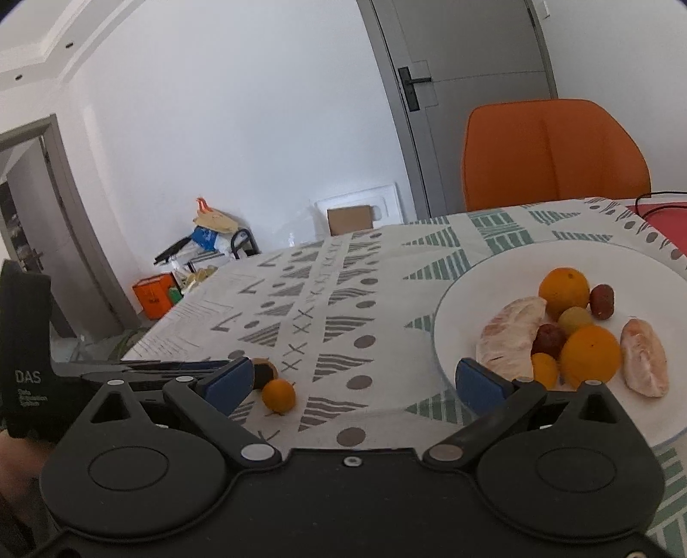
Give me the range from the camera to pixel <387, 327>. Give it in m. About 0.27 m
Give me the range from the camera to pixel <541, 277>. Give it in m. About 0.23 m
Give me the range from the camera to pixel <211, 162>. Give it in m. About 1.72 m
Give me the range from the camera to pixel <399, 208>. Give it in m. About 1.65 m
Give me the range from the camera to pixel <265, 242>. Give it in m. About 1.94 m
Give me the range from the camera to pixel <371, 329>. Give it in m. About 0.28 m
